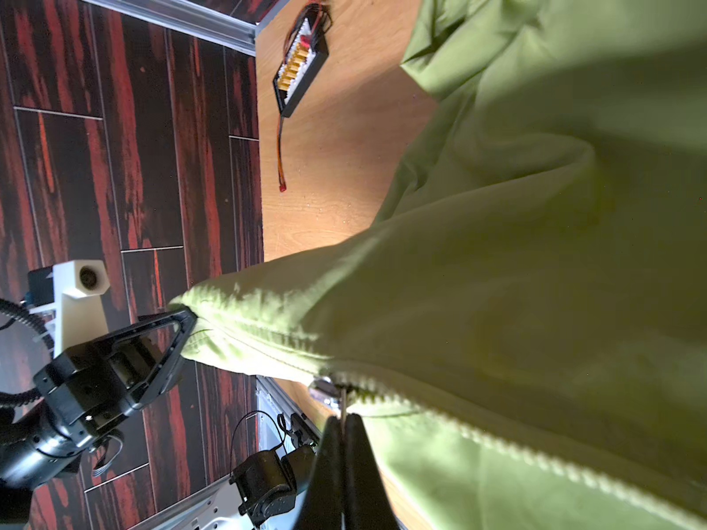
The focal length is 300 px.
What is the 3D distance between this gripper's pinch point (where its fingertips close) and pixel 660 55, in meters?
0.20

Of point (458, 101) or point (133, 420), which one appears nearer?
point (458, 101)

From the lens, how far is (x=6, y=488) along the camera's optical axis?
23.0 cm

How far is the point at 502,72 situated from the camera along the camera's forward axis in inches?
6.71

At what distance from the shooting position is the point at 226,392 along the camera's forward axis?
0.75 metres

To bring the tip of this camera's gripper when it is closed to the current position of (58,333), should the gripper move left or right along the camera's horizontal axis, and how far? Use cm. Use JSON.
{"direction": "left", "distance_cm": 24.2}

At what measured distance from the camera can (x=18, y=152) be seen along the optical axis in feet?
1.50

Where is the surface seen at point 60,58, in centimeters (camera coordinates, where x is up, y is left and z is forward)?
(32.3, 49.2, 47.1)

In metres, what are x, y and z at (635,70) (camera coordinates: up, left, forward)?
(0.083, -0.128, 0.140)

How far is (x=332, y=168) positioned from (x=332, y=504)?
42.0 centimetres

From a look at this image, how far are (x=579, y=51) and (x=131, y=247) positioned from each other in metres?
0.70

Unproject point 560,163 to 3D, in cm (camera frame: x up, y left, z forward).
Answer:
(5.0, -10.9, 16.1)

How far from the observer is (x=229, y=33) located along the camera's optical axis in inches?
23.92

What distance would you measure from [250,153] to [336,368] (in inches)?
27.50

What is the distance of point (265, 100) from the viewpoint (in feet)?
1.91

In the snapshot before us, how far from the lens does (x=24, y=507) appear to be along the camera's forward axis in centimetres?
23.6

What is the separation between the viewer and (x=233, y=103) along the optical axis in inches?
25.96

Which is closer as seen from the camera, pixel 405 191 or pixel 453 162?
pixel 453 162

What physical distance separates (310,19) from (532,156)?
15.80 inches

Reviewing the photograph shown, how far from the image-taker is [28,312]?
0.789 ft

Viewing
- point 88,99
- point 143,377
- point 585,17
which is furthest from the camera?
point 88,99

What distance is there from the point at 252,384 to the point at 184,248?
38.8cm

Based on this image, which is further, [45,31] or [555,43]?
[45,31]

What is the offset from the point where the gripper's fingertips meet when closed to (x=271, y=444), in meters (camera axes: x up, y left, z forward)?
(-0.379, 0.203, 0.653)

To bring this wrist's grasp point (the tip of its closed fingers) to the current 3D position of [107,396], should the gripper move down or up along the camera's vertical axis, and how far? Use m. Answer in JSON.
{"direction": "down", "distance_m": 0.048}

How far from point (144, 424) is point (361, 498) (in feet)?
2.61

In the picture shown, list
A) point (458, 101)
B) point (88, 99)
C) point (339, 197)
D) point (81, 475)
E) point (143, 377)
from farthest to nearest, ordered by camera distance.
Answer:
point (81, 475) > point (88, 99) > point (339, 197) > point (143, 377) > point (458, 101)
